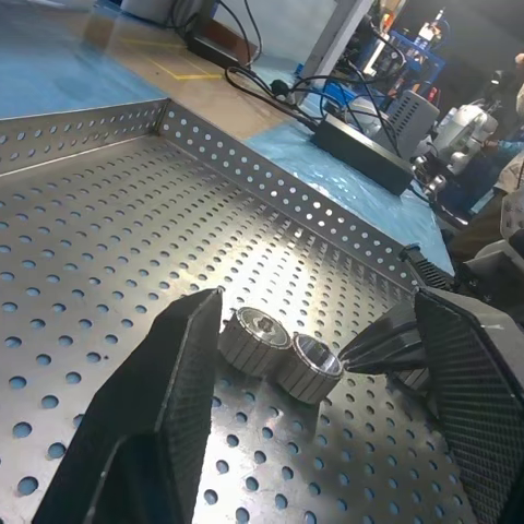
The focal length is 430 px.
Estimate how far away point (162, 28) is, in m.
0.909
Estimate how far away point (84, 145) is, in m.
0.330
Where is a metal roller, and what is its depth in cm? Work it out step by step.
Pixel: (254, 338)
Endpoints: (227, 325), (278, 359)
Span in pixels = √((278 - 227)² + (359 - 325)²) = 61 px
True span ≈ 3.3 cm
Depth = focal length · true span / span in pixels = 430 · 3.3 / 61 = 23.3 cm
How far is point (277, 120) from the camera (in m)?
0.780
